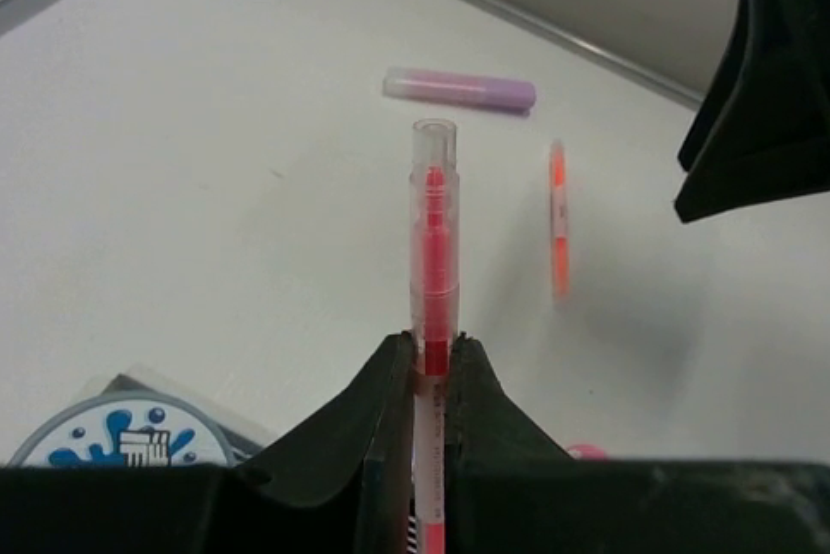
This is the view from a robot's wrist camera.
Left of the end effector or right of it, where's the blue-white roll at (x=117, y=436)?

left

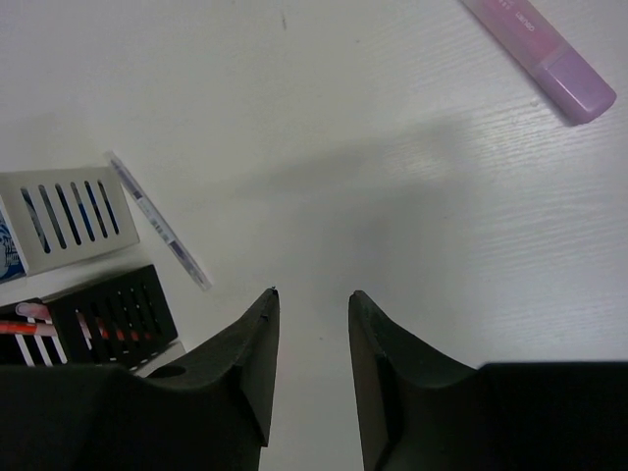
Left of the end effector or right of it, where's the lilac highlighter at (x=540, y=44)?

right

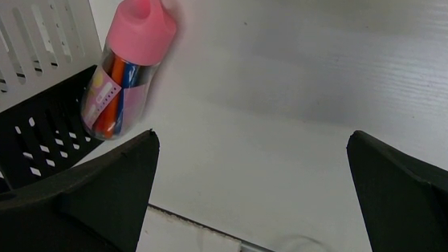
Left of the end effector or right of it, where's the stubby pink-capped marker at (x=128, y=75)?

left

